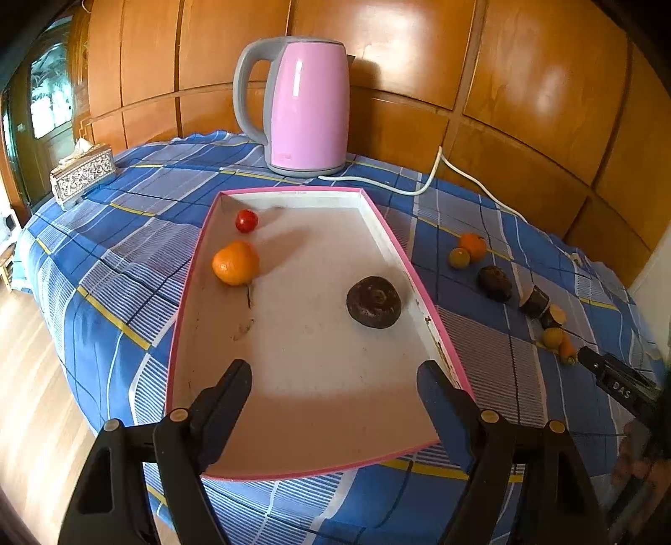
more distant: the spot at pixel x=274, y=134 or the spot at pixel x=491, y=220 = The spot at pixel x=491, y=220.
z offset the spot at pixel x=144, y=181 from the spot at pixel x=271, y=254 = 0.133 m.
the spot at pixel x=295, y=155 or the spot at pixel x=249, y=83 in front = The spot at pixel x=295, y=155.
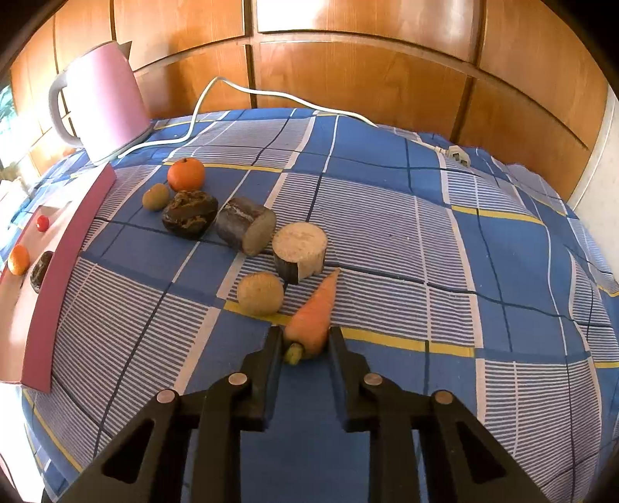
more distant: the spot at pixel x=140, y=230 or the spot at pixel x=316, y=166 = The spot at pixel x=316, y=166.
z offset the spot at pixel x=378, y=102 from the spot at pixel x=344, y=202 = 0.120 m.
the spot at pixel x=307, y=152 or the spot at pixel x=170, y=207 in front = The spot at pixel x=170, y=207.
